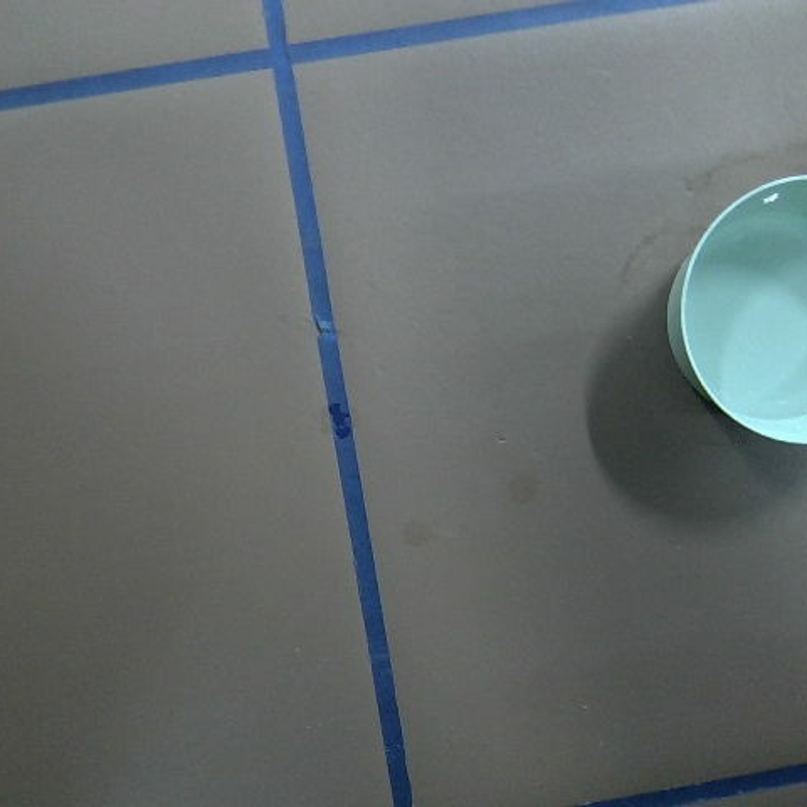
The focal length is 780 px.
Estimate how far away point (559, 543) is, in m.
0.39
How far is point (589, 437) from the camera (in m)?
0.39
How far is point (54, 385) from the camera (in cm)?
37.9
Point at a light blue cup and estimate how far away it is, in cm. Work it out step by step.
Pixel: (787, 310)
Edges: (788, 179), (788, 441)
Span in the image = 441 − 179 = 262 px
Real span ≈ 11.7 cm
Depth = focal length × real span / span in the image = 780 × 11.7 / 262 = 34.8 cm
